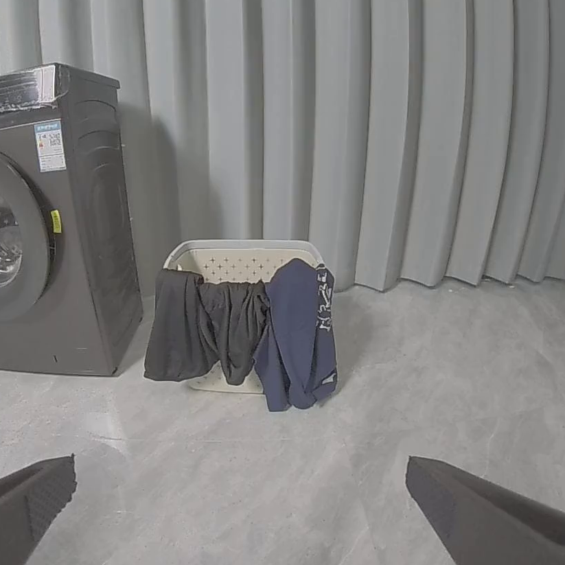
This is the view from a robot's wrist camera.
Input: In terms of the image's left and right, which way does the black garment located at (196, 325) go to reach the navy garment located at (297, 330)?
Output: right
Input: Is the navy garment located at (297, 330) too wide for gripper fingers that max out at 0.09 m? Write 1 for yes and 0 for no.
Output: 1
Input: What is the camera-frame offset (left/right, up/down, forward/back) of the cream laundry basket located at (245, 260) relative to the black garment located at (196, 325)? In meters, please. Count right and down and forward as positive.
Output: 0.12, -0.16, 0.23
